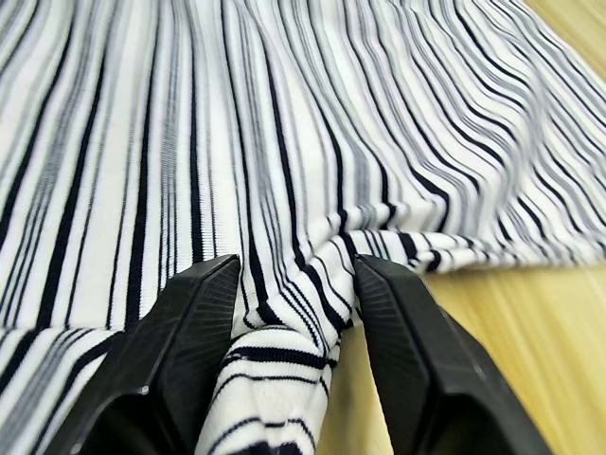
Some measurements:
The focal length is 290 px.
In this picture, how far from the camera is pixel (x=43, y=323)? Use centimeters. 9 centimeters.
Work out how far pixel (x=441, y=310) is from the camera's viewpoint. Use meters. 0.06 meters.
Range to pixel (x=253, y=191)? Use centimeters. 12 centimeters.
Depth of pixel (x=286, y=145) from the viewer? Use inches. 5 inches.
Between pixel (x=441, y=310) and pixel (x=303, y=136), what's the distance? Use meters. 0.10 meters.
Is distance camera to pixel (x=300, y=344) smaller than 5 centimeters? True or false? False.
